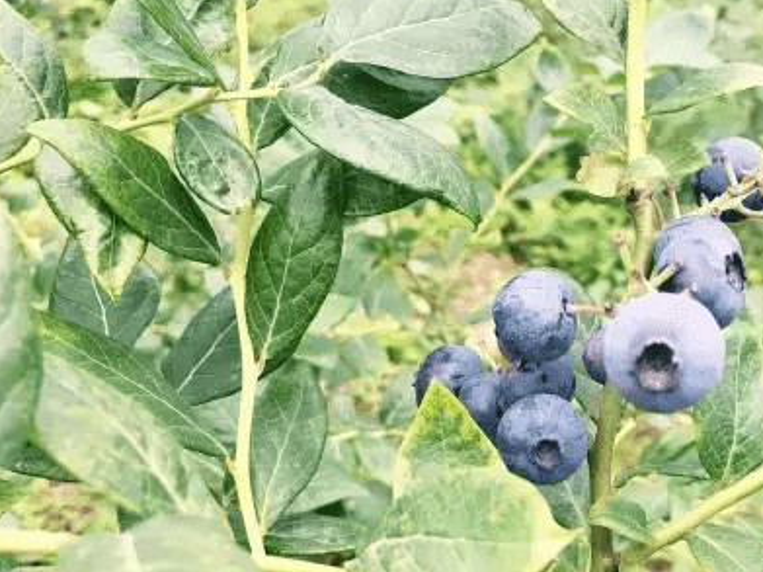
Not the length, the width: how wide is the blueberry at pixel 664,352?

1.6 cm

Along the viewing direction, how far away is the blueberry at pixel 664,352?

23.1 cm

